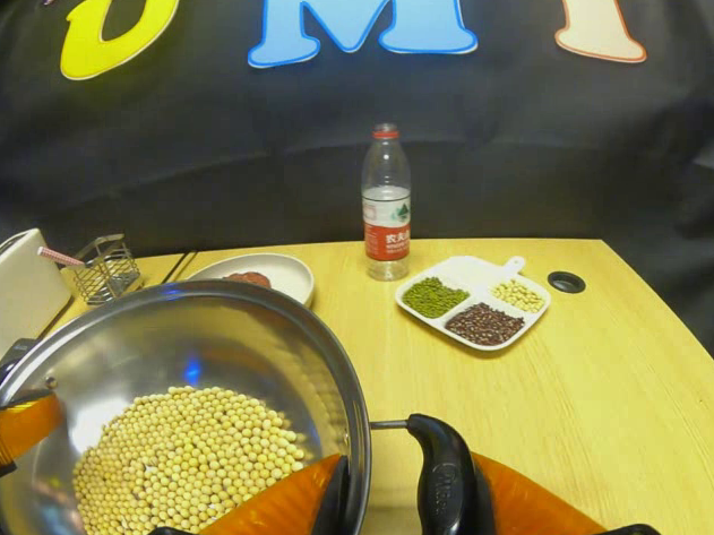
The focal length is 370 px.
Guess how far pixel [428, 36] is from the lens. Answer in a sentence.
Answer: The range from the camera to pixel [428, 36] is 16.8 in.
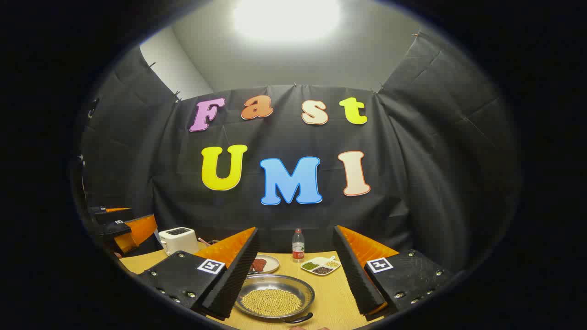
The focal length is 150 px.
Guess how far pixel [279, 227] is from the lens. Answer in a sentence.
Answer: The range from the camera to pixel [279, 227] is 29.9 in.
